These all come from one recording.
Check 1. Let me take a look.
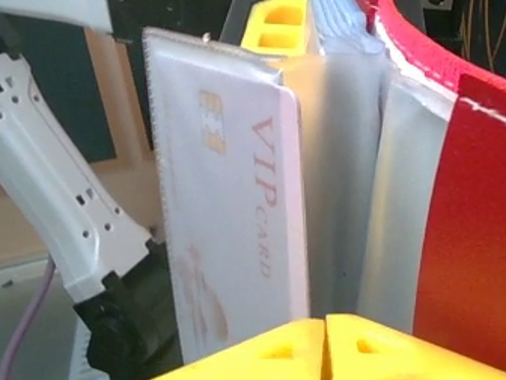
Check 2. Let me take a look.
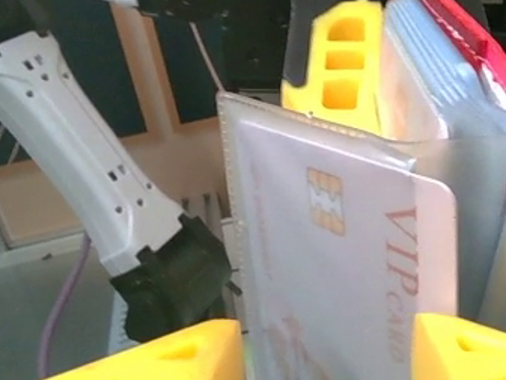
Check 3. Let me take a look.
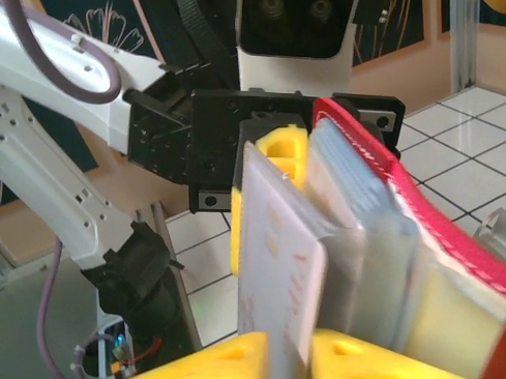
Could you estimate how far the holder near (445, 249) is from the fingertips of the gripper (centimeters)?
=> 4.4
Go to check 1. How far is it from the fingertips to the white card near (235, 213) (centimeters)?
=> 2.8
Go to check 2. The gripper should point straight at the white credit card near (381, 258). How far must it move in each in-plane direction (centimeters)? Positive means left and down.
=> (-0.9, -1.1)
